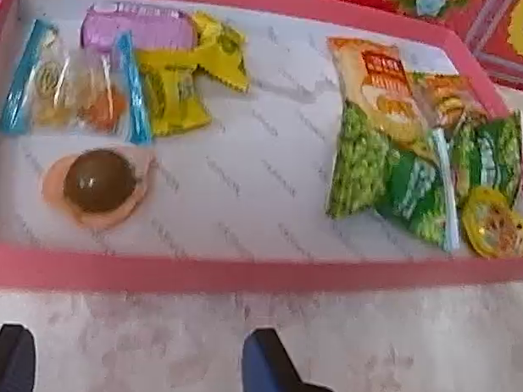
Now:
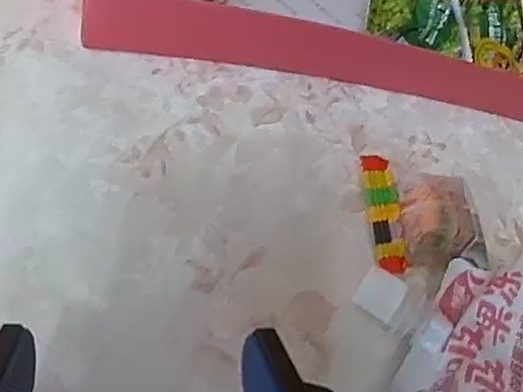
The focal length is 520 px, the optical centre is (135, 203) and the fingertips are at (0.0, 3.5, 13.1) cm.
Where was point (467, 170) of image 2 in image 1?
[435, 390]
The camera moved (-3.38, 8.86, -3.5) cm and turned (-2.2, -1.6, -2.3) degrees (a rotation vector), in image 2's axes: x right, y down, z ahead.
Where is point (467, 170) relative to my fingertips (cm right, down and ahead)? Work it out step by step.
Match in image 1: (435, 390)
Lens distortion: too large to triangulate
Depth ~ 21.1 cm
Right of the camera ~ 15.8 cm
Down from the camera ~ -1.6 cm
From the fingertips = (right, down, depth) - fingertips = (15.8, -1.6, 21.1) - (0.0, 3.5, 13.1) = (15.8, -5.1, 8.0) cm
Would closing now pinch that exact spot? no
